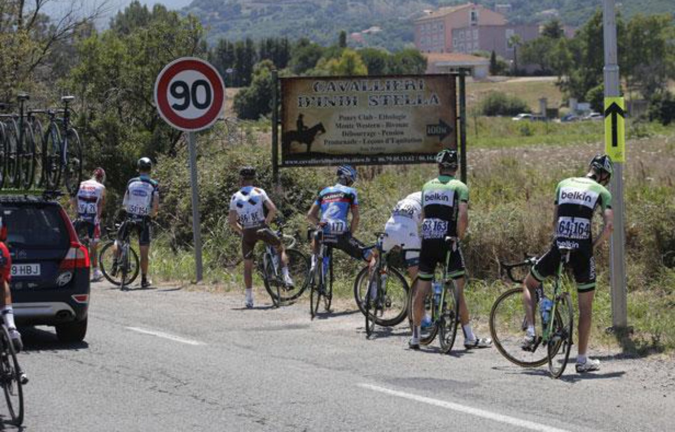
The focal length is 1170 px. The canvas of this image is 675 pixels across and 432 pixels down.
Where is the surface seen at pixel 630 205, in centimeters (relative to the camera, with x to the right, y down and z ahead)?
(421, -15, 1680)

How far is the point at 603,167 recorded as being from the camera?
10.4 m

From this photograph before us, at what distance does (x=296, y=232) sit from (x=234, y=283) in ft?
5.86

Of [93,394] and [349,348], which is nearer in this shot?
[93,394]

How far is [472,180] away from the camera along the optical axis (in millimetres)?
22109

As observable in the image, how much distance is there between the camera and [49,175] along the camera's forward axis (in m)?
13.7

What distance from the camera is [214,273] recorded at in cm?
1858

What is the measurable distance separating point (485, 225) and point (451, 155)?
5.45 m

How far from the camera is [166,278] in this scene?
61.5 ft

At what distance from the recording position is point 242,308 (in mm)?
15133

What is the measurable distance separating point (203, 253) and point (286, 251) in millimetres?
4411

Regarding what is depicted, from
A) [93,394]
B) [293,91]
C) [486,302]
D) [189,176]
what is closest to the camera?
[93,394]

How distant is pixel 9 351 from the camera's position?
8.13 metres

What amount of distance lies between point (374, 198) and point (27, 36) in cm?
1232

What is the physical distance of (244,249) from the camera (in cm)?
1557

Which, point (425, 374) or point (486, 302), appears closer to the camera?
point (425, 374)

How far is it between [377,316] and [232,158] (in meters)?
8.82

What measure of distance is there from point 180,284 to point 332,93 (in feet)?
12.5

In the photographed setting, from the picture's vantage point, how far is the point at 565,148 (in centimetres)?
5797

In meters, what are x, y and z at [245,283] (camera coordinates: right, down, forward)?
(-1.21, 0.89, 15.46)

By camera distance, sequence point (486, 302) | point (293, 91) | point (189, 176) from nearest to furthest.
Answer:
1. point (486, 302)
2. point (293, 91)
3. point (189, 176)

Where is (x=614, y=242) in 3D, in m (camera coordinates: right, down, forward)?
(2.78, 0.26, 11.77)

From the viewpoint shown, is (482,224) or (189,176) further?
(189,176)
